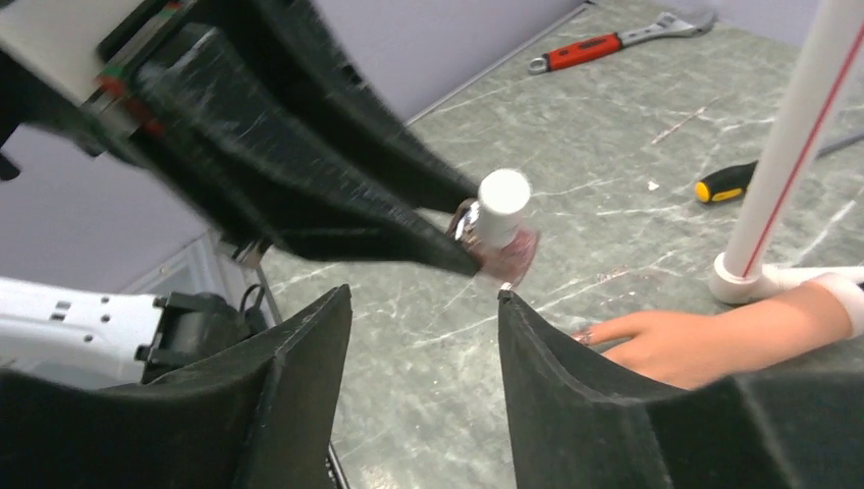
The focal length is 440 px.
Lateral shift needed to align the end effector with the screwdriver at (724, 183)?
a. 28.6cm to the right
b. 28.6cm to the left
a
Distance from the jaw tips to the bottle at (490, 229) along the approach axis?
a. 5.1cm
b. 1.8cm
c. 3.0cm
b
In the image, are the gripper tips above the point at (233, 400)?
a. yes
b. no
a
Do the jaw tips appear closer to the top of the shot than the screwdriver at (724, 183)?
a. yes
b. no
b
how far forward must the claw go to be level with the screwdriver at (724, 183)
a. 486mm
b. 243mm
b
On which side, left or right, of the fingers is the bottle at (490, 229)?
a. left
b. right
b
